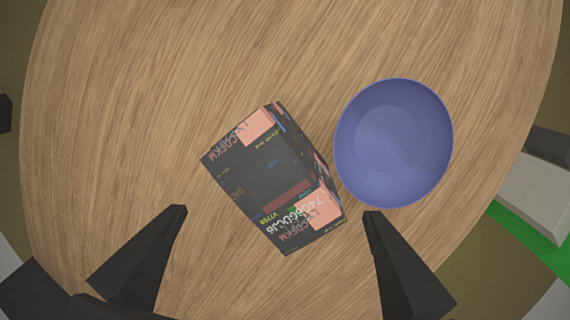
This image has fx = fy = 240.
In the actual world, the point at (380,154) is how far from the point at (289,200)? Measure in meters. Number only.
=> 0.18
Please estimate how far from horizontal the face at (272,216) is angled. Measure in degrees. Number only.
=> 0
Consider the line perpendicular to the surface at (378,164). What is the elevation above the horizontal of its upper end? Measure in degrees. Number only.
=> 90
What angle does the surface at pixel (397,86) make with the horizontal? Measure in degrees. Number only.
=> 54
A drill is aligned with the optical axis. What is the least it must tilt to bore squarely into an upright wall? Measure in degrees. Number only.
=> 74
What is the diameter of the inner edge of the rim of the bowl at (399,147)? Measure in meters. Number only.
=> 0.15
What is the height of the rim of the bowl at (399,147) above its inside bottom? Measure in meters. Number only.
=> 0.04
